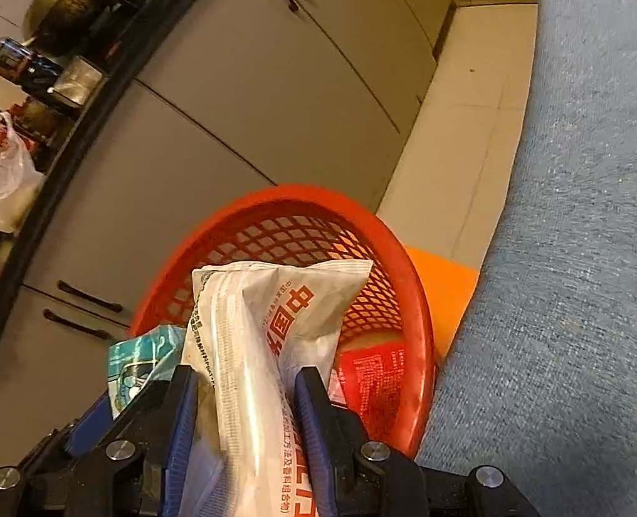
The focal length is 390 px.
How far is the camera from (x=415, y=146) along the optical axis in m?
1.120

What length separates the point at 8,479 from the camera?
1.90 inches

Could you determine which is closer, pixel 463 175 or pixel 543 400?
pixel 543 400

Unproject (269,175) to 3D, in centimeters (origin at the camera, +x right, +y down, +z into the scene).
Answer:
(-9.7, -17.2, 77.9)

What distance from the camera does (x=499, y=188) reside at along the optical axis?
0.919 m

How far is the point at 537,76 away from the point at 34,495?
9.12 inches

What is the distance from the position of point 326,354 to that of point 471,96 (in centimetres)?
118.8

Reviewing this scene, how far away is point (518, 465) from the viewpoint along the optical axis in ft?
0.310

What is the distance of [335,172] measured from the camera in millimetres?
922

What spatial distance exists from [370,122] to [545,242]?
36.72 inches

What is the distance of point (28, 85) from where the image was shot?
512 mm

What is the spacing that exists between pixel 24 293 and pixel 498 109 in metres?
1.244

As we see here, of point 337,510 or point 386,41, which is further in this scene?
point 386,41

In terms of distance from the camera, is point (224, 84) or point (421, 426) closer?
point (421, 426)

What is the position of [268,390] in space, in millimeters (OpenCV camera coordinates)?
(-13, 35, 98)

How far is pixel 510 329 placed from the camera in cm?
11.6

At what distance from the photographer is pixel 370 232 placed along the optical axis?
0.516ft
